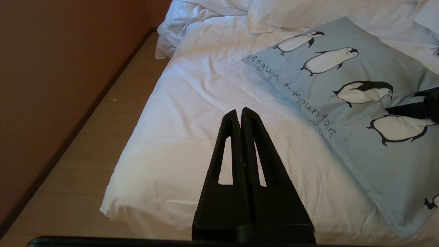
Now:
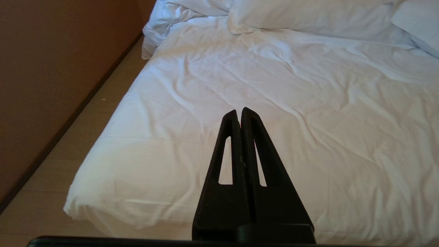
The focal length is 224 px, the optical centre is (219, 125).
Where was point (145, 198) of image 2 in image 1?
[187, 198]
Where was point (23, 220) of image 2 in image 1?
[41, 221]
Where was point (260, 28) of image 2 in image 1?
[280, 28]
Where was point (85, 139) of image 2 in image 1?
[99, 139]
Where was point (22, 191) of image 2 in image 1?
[38, 192]
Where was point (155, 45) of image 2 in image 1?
[171, 45]
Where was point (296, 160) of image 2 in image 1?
[338, 159]
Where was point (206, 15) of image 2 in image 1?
[223, 15]
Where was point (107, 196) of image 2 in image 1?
[148, 197]
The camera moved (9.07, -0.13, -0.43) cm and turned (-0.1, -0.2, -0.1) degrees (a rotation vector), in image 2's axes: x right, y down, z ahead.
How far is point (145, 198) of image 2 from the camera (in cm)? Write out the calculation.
Match in image 1: (187, 198)
Lens distortion: small
Without the rotation = (187, 198) rotated by (0.1, 0.2, 0.1) degrees = (188, 197)
Disparity in x = 188 − 145 = 43 px
Pixels from centre = 188 − 219 = -31 px
Depth = (focal length × move right − pixels from centre × move ahead) / disparity = (224 × 9.07 − (-31) × (-0.43)) / 43 = (2031.68 − 13.33) / 43 = 2018.35 / 43 = 46.9 cm
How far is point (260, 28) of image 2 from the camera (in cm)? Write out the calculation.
Match in image 1: (280, 28)
Lens distortion: small
Without the rotation = (280, 28) rotated by (0.1, 0.2, 0.1) degrees = (281, 28)
Disparity in x = 281 − 260 = 21 px
Pixels from centre = 281 − 219 = 62 px
Depth = (focal length × move right − pixels from centre × move ahead) / disparity = (224 × 9.07 − 62 × (-0.43)) / 21 = (2031.68 − (-26.66)) / 21 = 2058.34 / 21 = 98.0 cm
